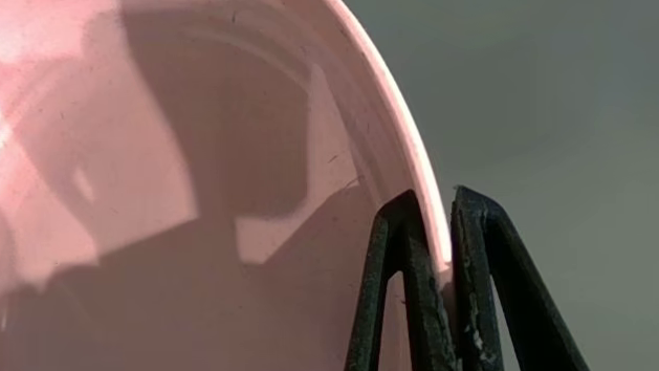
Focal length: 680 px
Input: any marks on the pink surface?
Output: small dark specks and scratches
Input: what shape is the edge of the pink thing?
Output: The visible part of its rim is a smooth curve, like part of a circle.
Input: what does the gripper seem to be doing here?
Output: gripping a pink dish by its rim
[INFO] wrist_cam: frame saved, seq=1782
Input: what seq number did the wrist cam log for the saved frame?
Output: 1782
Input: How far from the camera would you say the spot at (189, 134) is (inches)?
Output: 7.1 inches.
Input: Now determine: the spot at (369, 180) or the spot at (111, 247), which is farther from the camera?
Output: The spot at (111, 247).
